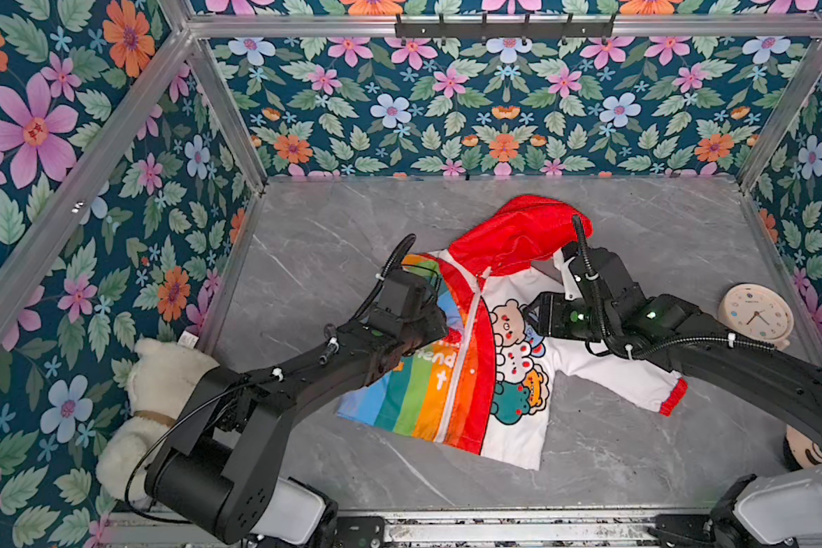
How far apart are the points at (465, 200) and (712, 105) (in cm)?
58.3
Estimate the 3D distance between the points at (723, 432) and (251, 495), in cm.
74.6
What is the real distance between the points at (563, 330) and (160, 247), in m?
0.726
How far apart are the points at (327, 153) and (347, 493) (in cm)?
73.2
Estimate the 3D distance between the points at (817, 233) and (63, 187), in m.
1.287
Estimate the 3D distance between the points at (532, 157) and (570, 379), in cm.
53.7
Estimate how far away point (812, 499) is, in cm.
51.9
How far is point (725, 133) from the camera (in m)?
1.169
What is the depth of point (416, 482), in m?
0.814
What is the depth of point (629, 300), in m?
0.649
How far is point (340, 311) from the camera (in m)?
1.007
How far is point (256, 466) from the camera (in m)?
0.437
